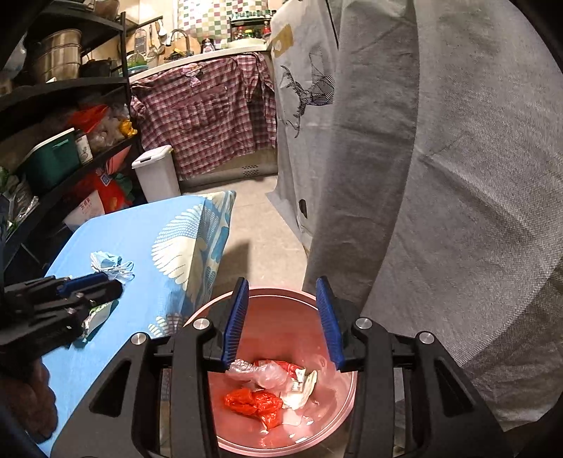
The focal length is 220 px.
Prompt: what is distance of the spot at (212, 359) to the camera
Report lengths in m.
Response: about 0.062 m

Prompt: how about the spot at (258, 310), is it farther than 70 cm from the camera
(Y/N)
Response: N

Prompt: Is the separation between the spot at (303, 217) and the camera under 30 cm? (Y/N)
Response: N

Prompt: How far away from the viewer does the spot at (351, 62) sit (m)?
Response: about 0.189 m

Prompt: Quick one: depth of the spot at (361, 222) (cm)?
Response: about 28.0 cm

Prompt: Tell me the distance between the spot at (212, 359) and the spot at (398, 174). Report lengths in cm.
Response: about 24.4 cm

